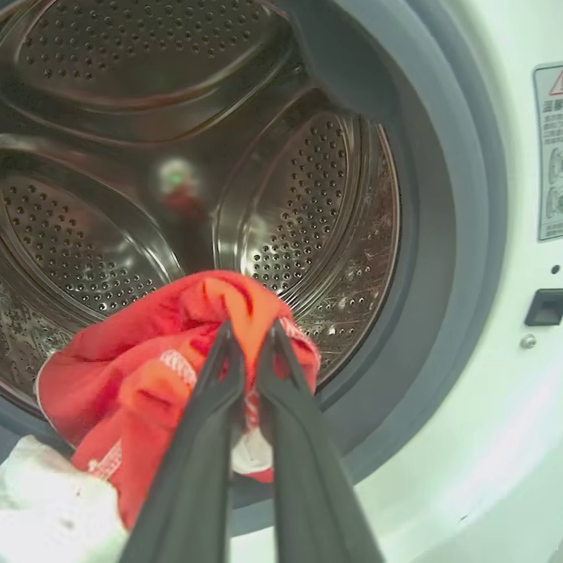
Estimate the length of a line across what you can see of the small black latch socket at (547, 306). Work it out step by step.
Real size ≈ 2.2 cm
Edge pixels: (540, 326), (555, 288)
Apparent size = √((555 − 540)² + (326 − 288)²) = 41 px
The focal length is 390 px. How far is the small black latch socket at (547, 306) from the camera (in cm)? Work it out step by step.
Depth = focal length × real size ÷ apparent size = 390 × 2.2 ÷ 41 = 20.9 cm
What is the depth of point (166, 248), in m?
0.542
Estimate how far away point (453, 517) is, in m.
0.265
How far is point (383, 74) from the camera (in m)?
0.170
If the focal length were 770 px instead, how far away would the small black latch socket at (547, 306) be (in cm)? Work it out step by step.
Depth = focal length × real size ÷ apparent size = 770 × 2.2 ÷ 41 = 41.3 cm
